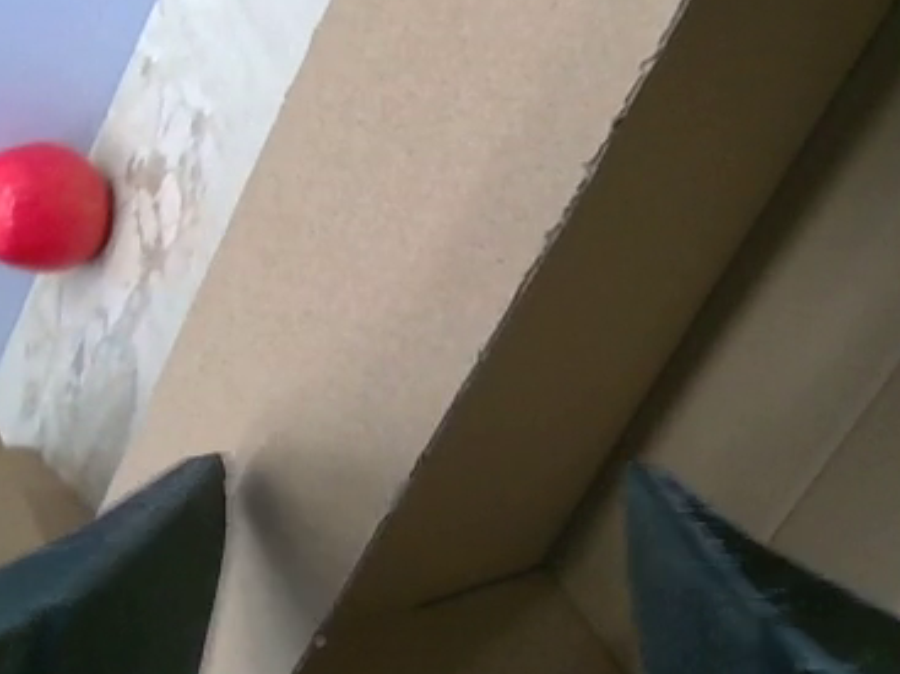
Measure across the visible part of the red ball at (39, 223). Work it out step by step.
Actual size ≈ 7.3 cm
Edges: (39, 143), (39, 270)
Size in the image = 270 - 143 = 127 px
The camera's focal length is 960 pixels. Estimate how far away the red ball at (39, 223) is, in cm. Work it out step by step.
Distance from the camera = focal length · actual size / size in the image = 960 · 7.3 / 127 = 55.2 cm
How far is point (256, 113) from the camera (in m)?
0.493
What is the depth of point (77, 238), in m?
0.557
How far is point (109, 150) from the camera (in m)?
0.594
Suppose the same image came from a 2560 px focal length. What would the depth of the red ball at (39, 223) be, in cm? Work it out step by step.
Distance from the camera = focal length · actual size / size in the image = 2560 · 7.3 / 127 = 147.1 cm
